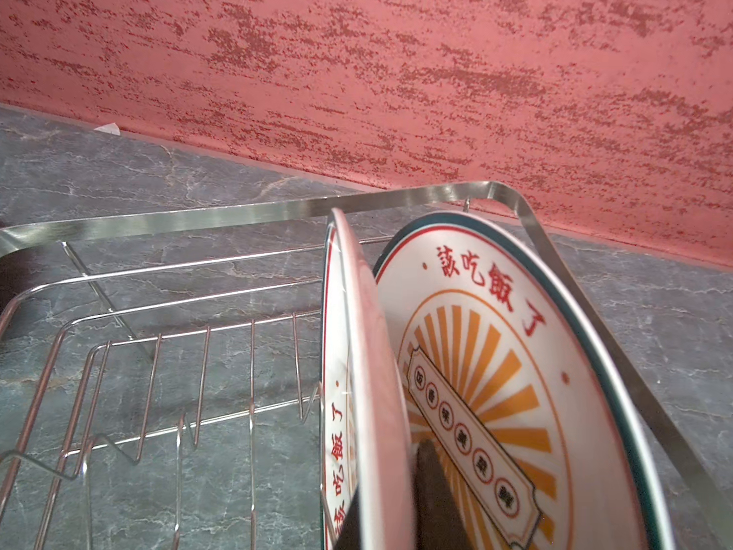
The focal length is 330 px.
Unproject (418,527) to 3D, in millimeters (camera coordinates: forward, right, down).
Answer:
(64, 10, 45)

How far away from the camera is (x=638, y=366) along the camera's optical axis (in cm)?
26.5

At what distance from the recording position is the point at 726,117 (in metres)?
0.252

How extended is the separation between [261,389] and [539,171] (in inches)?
12.74

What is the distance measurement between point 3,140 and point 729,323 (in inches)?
30.55

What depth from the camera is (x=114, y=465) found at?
0.225 metres

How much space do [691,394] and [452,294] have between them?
0.903 ft

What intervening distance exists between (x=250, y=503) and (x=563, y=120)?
1.222 feet

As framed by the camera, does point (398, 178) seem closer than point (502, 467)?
No

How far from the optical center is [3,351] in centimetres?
26.7

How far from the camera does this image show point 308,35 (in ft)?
0.994

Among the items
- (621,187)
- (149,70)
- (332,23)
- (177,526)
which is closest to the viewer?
(177,526)

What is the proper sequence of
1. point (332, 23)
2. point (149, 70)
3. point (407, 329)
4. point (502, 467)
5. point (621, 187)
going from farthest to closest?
point (149, 70) → point (621, 187) → point (332, 23) → point (407, 329) → point (502, 467)

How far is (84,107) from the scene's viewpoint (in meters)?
0.452

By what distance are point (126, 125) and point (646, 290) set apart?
0.629 metres

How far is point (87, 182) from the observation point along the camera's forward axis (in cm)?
37.3

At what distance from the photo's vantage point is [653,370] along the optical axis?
0.264m

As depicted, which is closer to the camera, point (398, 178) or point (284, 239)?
point (284, 239)

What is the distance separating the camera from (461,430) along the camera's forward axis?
135 millimetres

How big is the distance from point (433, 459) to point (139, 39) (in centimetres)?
45.0

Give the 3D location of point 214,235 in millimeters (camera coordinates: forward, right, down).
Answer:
(337, -144, -36)

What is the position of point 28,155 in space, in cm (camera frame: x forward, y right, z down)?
(39.4, -36.1, -12.1)

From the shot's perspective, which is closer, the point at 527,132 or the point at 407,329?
the point at 407,329
